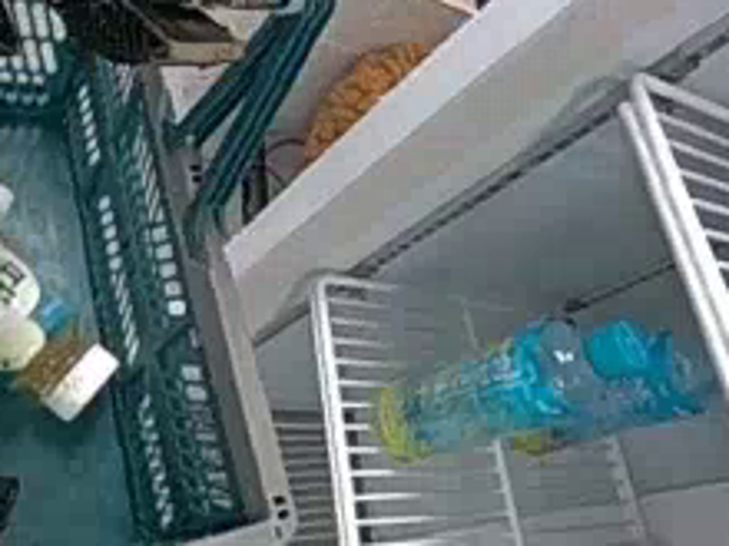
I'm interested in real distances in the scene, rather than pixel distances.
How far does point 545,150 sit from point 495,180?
40mm

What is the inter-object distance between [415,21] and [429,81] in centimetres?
106.7

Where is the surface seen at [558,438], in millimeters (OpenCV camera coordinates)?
(155, 135, 610)

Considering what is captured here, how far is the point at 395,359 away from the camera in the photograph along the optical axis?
61.5 cm

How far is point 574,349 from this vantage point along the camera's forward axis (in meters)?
0.446

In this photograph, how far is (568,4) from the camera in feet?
1.154

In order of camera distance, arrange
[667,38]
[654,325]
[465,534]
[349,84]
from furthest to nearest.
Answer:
[349,84] > [654,325] > [465,534] > [667,38]

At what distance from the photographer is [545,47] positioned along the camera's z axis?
37.8 cm

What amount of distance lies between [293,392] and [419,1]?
2.720ft

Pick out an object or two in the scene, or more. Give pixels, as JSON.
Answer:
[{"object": "basket", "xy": [230, 517]}]

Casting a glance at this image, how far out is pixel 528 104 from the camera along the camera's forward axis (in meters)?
0.421

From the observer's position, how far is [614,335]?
0.432m

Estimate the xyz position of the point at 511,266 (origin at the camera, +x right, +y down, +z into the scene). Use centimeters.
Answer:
(12.3, -0.6, 63.5)

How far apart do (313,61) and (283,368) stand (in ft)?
2.762

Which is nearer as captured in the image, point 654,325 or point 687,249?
point 687,249

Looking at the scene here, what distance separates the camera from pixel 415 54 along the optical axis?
57.72 inches

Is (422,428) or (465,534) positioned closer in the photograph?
(422,428)

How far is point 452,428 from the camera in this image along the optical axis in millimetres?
500
